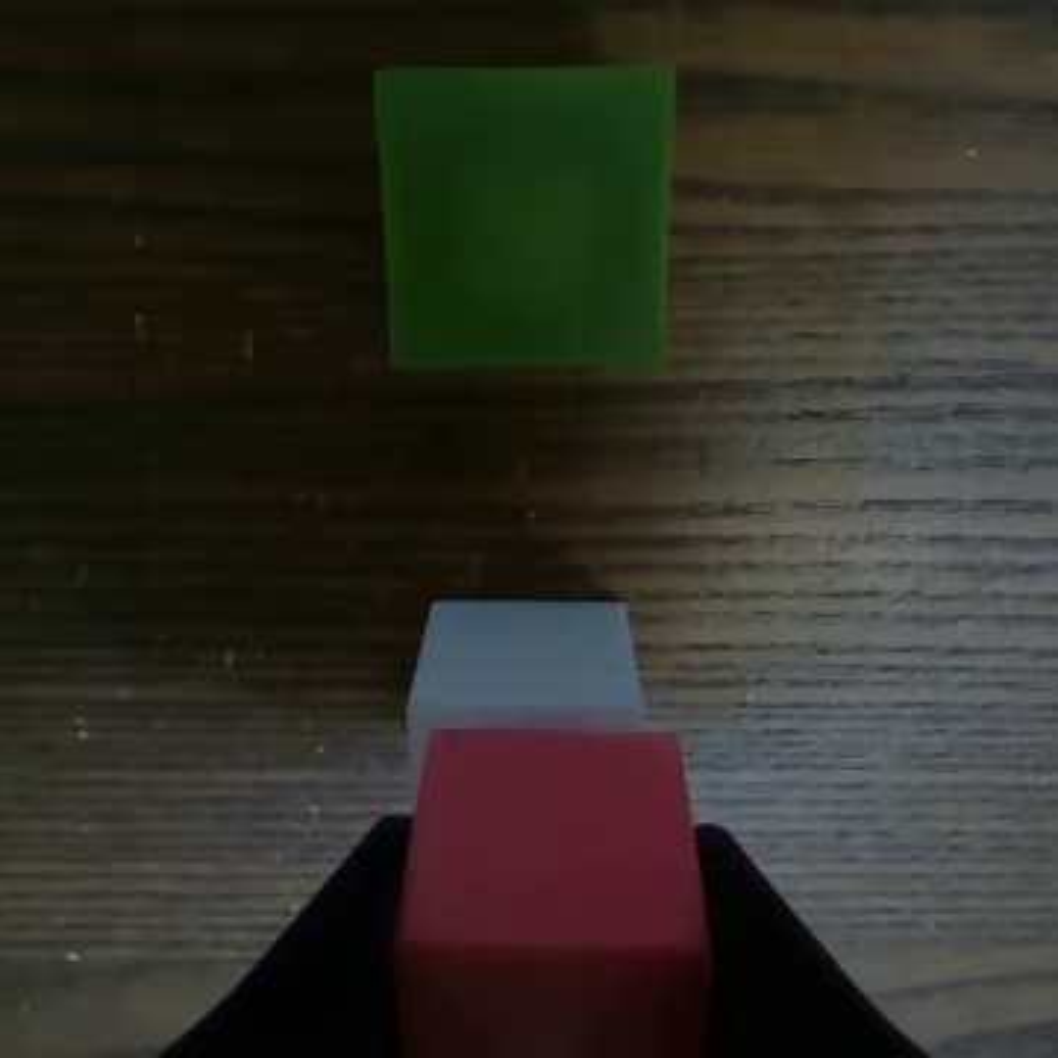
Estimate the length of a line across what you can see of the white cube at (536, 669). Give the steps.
True span ≈ 2.6 cm
Edges: (412, 692), (632, 653)
Span in pixels = √((632 − 412)² + (692 − 653)²) = 223 px
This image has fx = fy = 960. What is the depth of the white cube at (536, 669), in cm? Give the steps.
Distance from the camera = focal length × true span / span in pixels = 960 × 2.6 / 223 = 11.2 cm
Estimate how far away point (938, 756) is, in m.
0.135
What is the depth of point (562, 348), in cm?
8.8
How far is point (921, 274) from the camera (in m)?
0.111
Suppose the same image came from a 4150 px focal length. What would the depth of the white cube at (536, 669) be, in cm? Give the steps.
Distance from the camera = focal length × true span / span in pixels = 4150 × 2.6 / 223 = 48.4 cm
